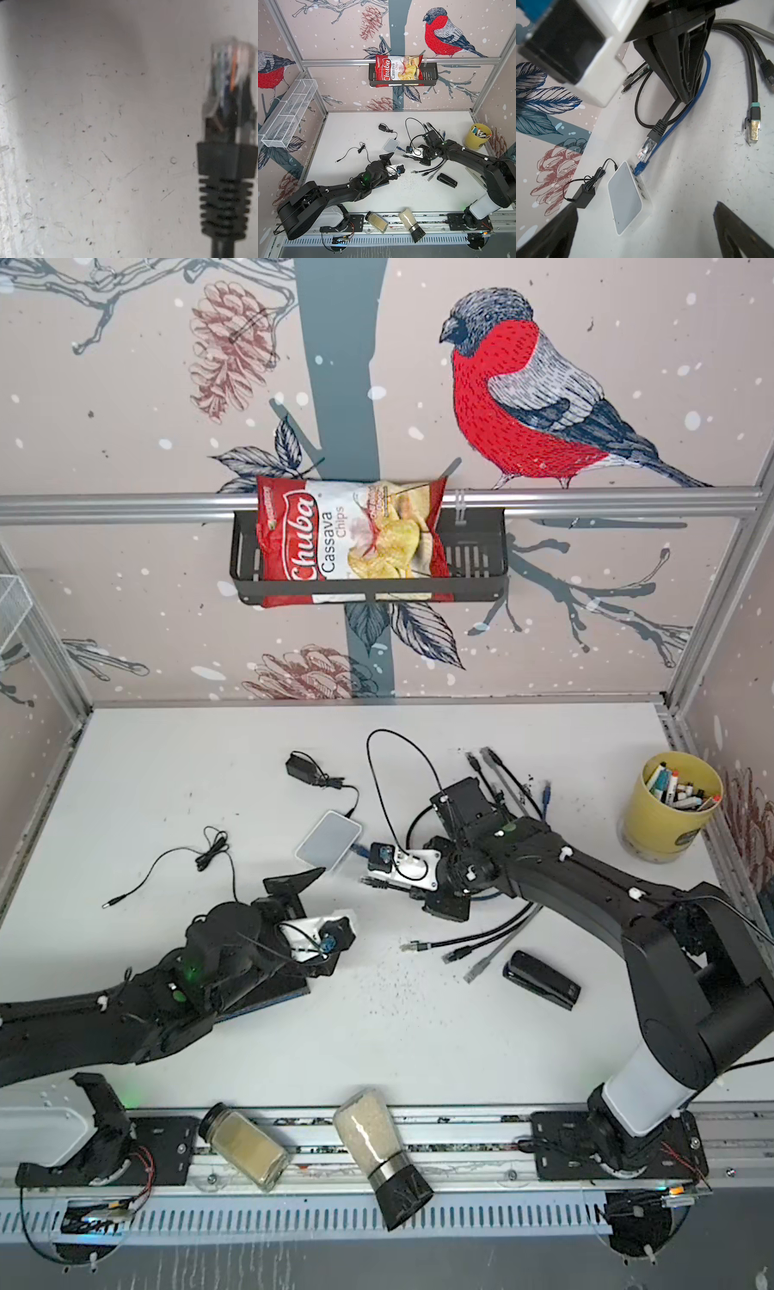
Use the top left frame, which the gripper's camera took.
How far into the scene is the point at column 199, row 243, counting from the camera? Tell me briefly.
Maybe 15.7 cm.

Taking depth into account, what's the distance between the point at column 61, row 170 and the point at column 75, row 163? Answer in a sentence.
That's roughly 0.8 cm.

Now find how far the point at column 50, row 18 is from the point at column 10, row 233. Answer in a sentence.
It comes to 10.5 cm.

depth of the point at column 50, row 18
Answer in a sentence.
It's 19.3 cm away.

Please tell me the depth of the point at column 10, row 233 as seen from the camera. Tell me briefly.
Roughly 17.0 cm.

